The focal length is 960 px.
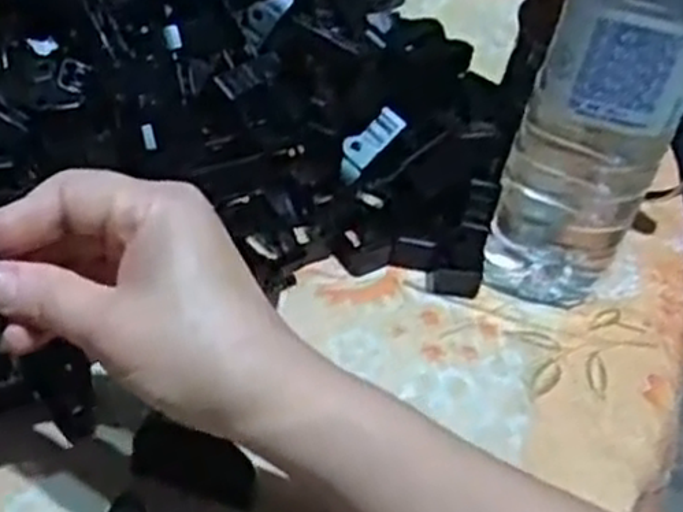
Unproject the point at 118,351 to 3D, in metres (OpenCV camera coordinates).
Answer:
(-0.069, 0.029, 0.288)

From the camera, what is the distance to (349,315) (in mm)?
456

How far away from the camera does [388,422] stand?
0.999 feet

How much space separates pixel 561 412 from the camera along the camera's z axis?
0.427m

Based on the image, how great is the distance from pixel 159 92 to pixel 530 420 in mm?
241

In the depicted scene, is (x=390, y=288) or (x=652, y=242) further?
(x=652, y=242)

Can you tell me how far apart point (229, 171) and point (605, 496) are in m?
0.236

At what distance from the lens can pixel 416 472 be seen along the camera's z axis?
304mm

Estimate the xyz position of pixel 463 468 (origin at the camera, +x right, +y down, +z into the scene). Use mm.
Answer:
(38, 69, 309)

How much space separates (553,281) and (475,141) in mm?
82

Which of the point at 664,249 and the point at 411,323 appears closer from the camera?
the point at 411,323

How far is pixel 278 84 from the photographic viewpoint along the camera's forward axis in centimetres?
52.1

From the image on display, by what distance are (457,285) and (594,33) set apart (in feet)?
0.447

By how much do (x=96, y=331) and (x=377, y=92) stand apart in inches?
11.10

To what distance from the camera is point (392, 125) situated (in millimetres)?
512

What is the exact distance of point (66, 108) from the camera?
0.465 metres

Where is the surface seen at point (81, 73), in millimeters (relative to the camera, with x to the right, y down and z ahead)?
(-138, -95, 504)

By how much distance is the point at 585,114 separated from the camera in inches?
16.38

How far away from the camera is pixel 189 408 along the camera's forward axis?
28.7cm

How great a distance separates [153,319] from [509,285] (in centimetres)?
24.9
